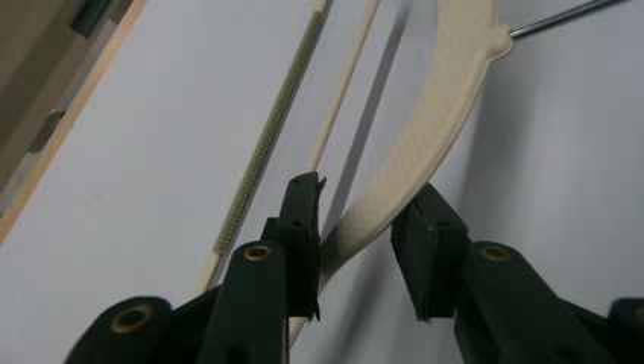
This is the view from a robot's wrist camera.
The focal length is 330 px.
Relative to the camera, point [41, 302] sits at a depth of 21.8 cm.
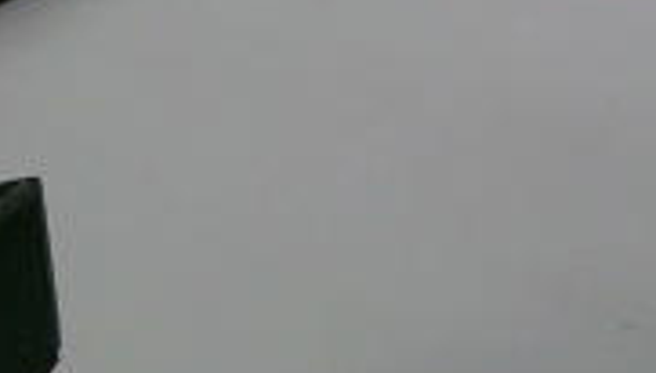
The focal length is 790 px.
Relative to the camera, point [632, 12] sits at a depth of 38.0 cm.
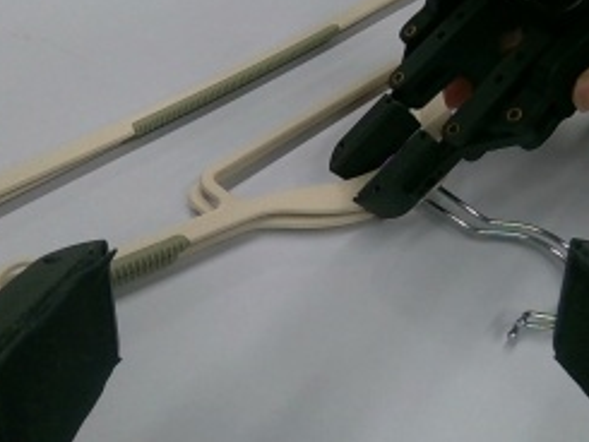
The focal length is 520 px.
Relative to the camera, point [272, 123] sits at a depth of 27.0 cm.
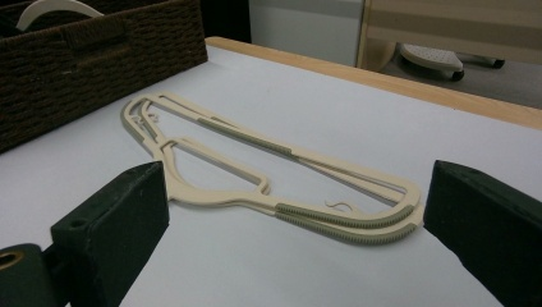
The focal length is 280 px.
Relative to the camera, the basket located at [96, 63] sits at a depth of 39.9 cm.
